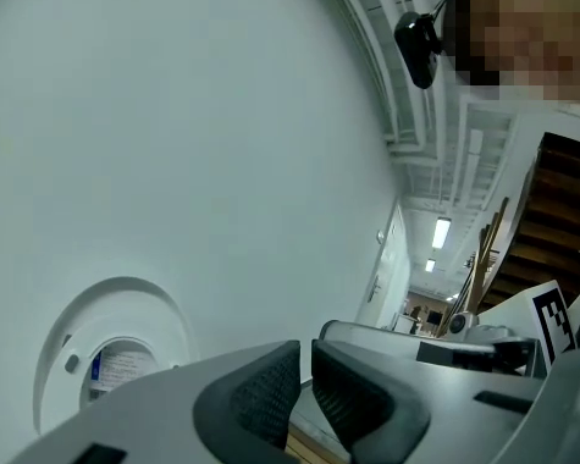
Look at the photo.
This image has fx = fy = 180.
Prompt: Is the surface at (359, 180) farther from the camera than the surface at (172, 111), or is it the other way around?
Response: The surface at (359, 180)

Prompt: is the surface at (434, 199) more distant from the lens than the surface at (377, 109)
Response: Yes

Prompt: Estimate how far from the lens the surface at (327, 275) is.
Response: 1.09 meters

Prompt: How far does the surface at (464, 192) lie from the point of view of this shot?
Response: 1.58 meters

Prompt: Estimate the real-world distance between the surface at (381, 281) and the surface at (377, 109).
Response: 1.85 meters

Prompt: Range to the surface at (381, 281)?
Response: 2.07 meters

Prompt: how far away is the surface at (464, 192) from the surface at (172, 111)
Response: 2.54 meters

